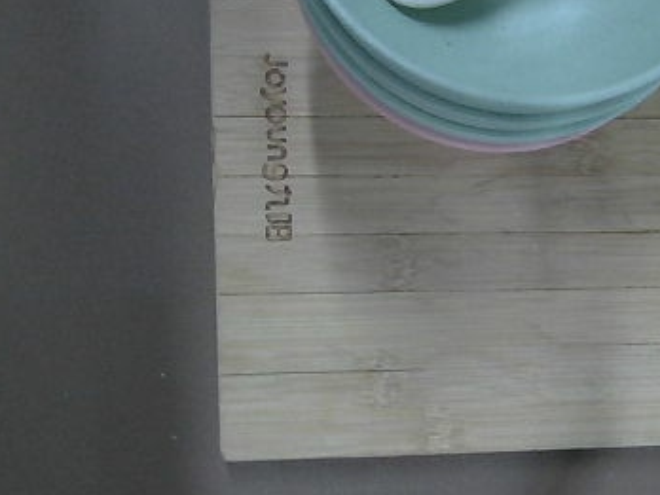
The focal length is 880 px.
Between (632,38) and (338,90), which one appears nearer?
(632,38)

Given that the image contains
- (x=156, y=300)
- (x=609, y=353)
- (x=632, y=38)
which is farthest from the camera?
(x=156, y=300)

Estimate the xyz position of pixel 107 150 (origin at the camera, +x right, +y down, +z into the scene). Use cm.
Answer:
(-8.6, -3.7, 35.8)

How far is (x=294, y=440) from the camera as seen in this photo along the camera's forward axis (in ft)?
1.11

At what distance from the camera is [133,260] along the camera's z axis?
357mm

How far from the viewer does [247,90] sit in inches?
13.36

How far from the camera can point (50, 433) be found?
357 mm

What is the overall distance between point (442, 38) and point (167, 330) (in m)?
0.16

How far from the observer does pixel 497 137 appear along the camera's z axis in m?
0.26

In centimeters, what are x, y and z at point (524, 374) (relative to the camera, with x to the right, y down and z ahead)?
(7.6, 5.0, 33.5)

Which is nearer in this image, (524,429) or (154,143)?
(524,429)

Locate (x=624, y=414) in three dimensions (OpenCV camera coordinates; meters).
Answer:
(0.116, 0.066, 0.334)

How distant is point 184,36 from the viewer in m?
0.36

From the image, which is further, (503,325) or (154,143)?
(154,143)

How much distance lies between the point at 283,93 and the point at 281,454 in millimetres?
137

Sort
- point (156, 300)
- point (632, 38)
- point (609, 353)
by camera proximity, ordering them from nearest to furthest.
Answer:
point (632, 38) < point (609, 353) < point (156, 300)

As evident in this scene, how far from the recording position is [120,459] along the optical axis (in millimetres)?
356

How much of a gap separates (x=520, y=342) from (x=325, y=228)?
8.8 cm

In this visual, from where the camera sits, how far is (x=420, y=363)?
1.104 feet

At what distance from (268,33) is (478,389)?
158mm

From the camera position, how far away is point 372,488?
0.35 metres

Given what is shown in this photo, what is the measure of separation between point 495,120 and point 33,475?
23.4 cm

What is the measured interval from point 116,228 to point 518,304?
0.526 ft
